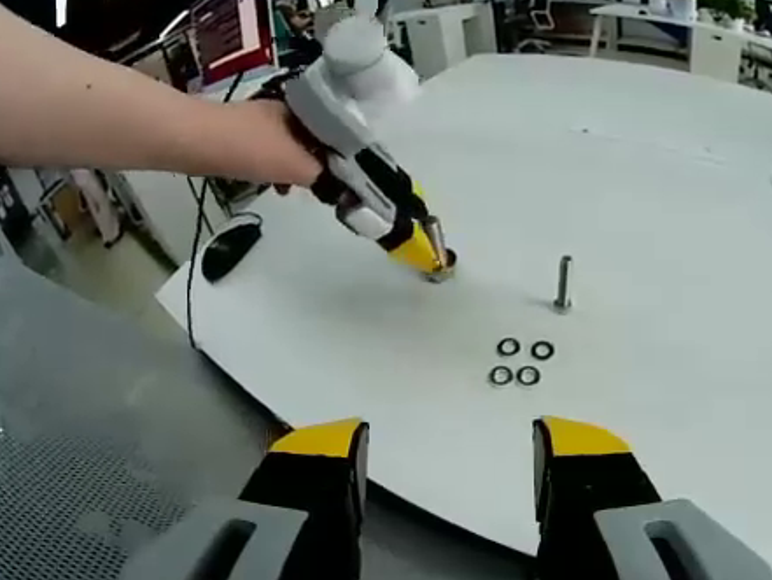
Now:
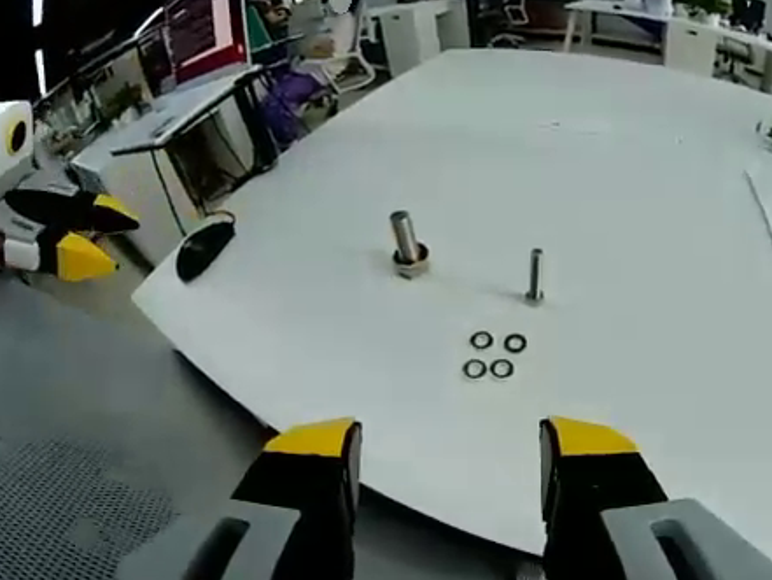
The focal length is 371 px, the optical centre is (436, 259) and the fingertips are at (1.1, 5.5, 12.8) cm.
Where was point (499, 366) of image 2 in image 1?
[525, 374]
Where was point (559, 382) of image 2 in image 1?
[585, 392]
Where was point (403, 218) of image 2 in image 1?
[433, 222]
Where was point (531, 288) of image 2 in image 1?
[559, 295]
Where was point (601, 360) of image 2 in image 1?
[627, 369]
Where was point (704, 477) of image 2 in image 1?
[720, 494]
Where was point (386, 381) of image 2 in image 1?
[409, 387]
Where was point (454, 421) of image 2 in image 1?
[478, 428]
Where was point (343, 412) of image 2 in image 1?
[353, 414]
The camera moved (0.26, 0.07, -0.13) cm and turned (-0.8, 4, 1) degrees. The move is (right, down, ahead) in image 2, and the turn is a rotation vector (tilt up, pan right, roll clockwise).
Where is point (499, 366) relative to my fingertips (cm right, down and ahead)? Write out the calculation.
Match in image 1: (525, 374)
Lens distortion: small
With the camera's turn undone = (525, 374) rotated by (0.8, -4, -1) degrees = (500, 365)
Disparity in x = 500 − 499 = 1 px, too small to triangulate
Depth ≈ 28.5 cm
Right of the camera ≈ 5.0 cm
Down from the camera ≈ 8.6 cm
From the fingertips = (right, down, depth) − fingertips = (5.0, 8.6, 28.5) − (1.1, 5.5, 12.8) = (3.9, 3.1, 15.7) cm
Between the fingers? no
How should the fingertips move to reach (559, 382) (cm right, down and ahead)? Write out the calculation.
Match in image 1: (585, 392)
Lens distortion: too large to triangulate
Depth ≈ 26.5 cm
Right of the camera ≈ 9.5 cm
Down from the camera ≈ 9.6 cm
From the fingertips = (right, down, depth) − fingertips = (9.5, 9.6, 26.5) − (1.1, 5.5, 12.8) = (8.4, 4.1, 13.7) cm
Between the fingers? no
